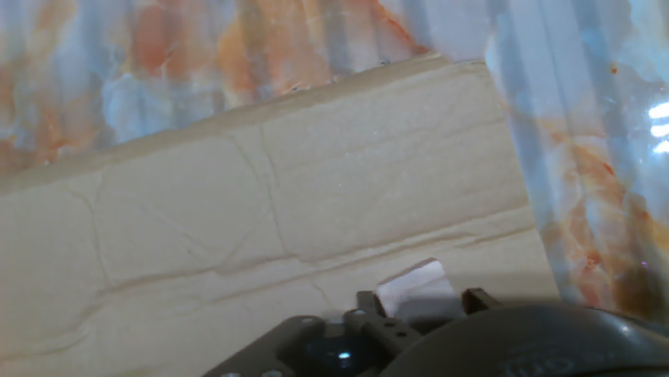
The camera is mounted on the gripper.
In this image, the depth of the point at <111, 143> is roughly 10.3 inches.
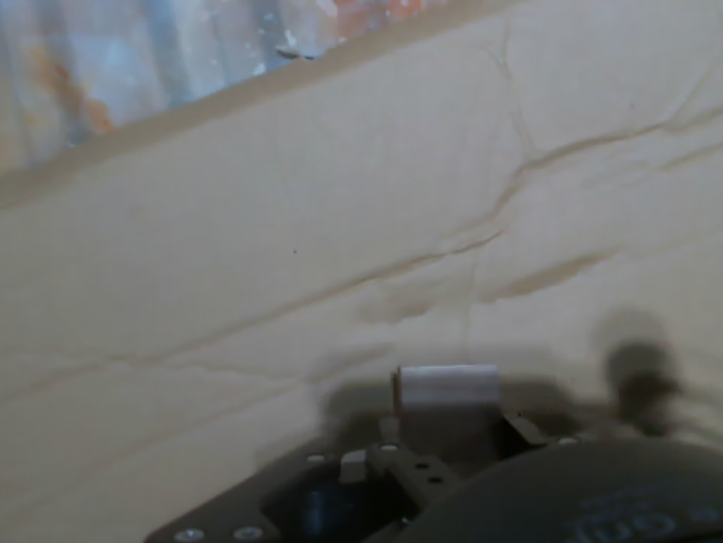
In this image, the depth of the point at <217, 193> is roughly 11.0 inches.
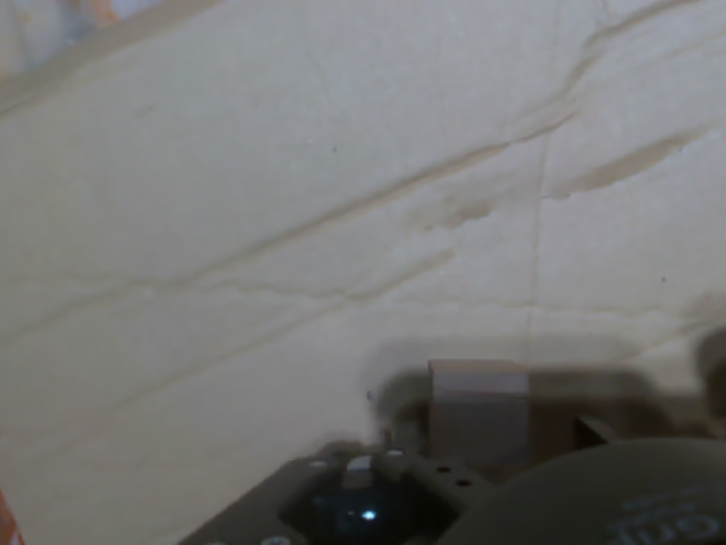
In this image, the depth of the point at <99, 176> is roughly 9.8 inches.
